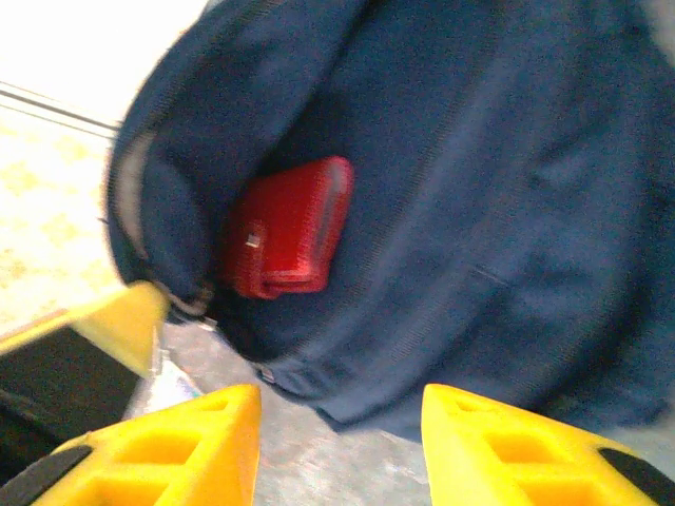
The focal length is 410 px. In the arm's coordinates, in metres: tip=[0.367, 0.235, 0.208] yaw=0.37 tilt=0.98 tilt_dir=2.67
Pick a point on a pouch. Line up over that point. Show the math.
Pouch: at (287, 227)
Spot straight below the gripper: (540, 372)
Offset right in the image ≈ -0.117 m
Offset up in the image ≈ 0.080 m
Image right, in the arm's axes = (cos(yaw), sin(yaw)) = (cos(0.37), sin(0.37)) = (0.932, 0.362)
Image up, in the arm's axes = (-sin(yaw), cos(yaw)) = (-0.362, 0.932)
Move = offset right * image right + offset up * image up = -0.117 * (0.932, 0.362) + 0.080 * (-0.362, 0.932) = (-0.138, 0.032) m
Target = tip + move = (0.367, 0.235) + (-0.138, 0.032) = (0.229, 0.267) m
Length of the move = sqrt((-0.138)^2 + 0.032^2) = 0.142 m
Lined up already (within 0.02 m)? 0.142 >= 0.02, so no
